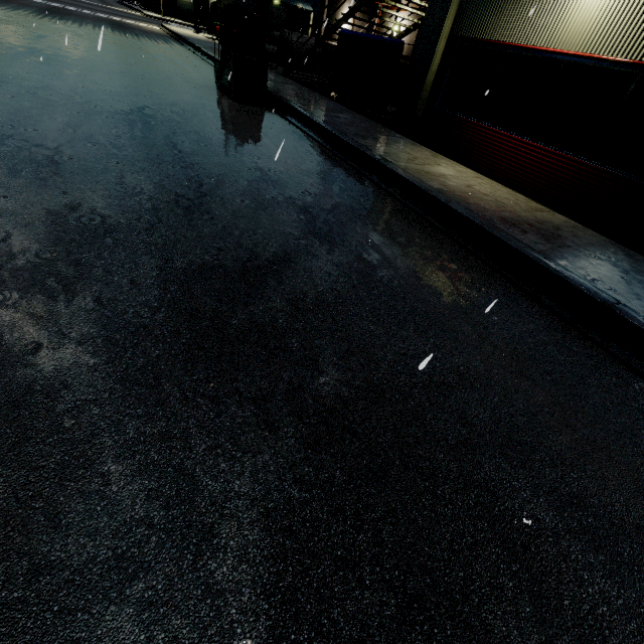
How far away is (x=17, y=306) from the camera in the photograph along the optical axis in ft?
7.84

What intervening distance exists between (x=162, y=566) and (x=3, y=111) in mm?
7660

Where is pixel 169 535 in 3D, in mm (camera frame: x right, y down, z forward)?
(-729, 1023, 1540)

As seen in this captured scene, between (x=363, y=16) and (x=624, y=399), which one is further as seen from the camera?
(x=363, y=16)

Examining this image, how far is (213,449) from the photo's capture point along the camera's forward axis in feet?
6.19

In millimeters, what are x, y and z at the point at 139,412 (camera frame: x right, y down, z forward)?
(-1116, 550, 1968)

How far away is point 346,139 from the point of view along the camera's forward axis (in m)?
7.75

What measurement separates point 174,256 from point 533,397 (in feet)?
11.8

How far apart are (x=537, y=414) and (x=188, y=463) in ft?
8.61

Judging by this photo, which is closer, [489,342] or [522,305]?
[489,342]

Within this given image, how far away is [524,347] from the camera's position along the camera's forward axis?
327 cm

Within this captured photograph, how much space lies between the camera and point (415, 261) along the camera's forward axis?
4242mm

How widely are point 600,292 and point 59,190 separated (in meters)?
6.61

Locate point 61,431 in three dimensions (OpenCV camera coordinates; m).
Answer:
(-1.45, 0.61, 1.80)

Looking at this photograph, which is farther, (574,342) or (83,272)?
(574,342)

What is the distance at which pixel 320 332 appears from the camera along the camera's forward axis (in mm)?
2832

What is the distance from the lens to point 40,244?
9.80ft

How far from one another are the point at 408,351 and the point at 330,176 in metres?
4.63

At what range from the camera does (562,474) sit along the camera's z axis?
223 centimetres

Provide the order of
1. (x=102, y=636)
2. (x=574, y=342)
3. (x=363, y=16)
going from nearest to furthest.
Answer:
1. (x=102, y=636)
2. (x=574, y=342)
3. (x=363, y=16)

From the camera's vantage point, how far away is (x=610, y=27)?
5.85 m

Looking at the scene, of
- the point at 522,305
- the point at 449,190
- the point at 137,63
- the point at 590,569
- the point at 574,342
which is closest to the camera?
the point at 590,569

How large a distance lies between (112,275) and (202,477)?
2.07m
